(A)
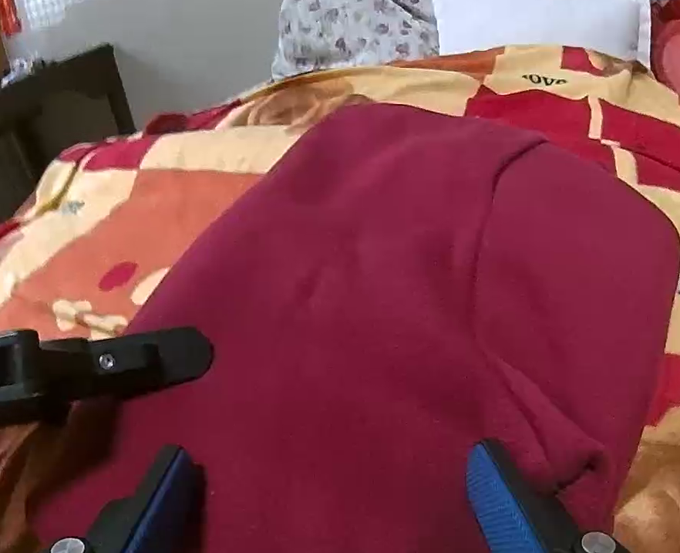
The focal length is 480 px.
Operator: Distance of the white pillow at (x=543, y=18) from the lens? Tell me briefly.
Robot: About 0.688 m from the camera.
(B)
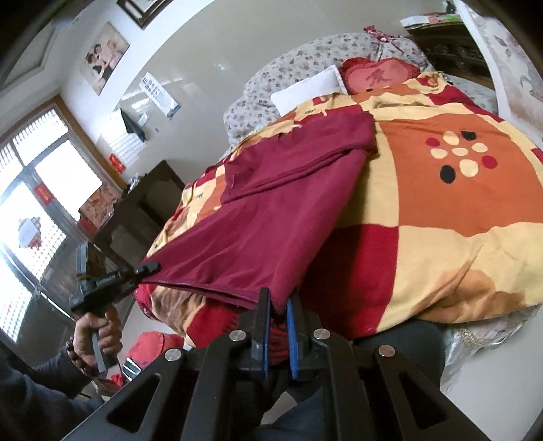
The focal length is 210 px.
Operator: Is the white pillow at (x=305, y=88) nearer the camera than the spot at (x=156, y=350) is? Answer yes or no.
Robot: No
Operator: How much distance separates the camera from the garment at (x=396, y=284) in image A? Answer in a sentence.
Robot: I'd say 0.156 m.
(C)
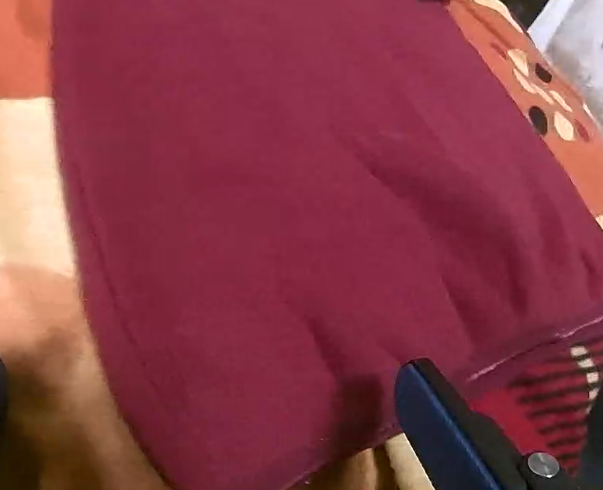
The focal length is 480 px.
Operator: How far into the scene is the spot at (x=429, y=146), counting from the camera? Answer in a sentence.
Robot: It's roughly 0.232 m from the lens.
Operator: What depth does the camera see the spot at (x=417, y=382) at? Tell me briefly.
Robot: Around 0.104 m.
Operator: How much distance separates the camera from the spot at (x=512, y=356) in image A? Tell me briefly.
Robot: About 0.130 m.
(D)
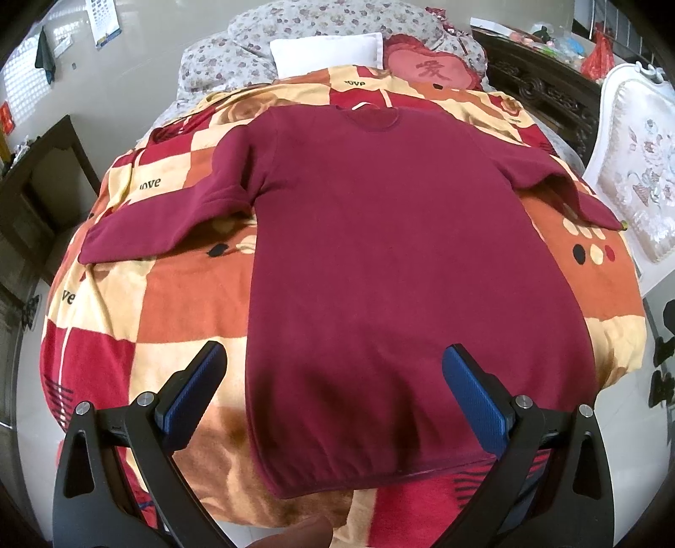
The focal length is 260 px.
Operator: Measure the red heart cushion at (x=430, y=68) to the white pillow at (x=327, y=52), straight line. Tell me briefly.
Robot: About 0.383 m apart.
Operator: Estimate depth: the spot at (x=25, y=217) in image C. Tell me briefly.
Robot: 0.114 m, roughly.
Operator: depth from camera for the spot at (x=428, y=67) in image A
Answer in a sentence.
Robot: Its depth is about 0.501 m.
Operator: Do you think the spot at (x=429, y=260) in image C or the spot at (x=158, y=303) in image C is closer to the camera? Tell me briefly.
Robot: The spot at (x=158, y=303) in image C.
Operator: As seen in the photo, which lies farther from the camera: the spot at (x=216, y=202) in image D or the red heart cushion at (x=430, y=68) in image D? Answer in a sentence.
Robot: I think the red heart cushion at (x=430, y=68) in image D.
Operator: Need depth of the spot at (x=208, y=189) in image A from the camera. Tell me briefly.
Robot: Depth: 0.356 m.
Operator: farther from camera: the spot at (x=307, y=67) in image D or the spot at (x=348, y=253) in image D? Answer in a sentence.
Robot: The spot at (x=307, y=67) in image D is farther.
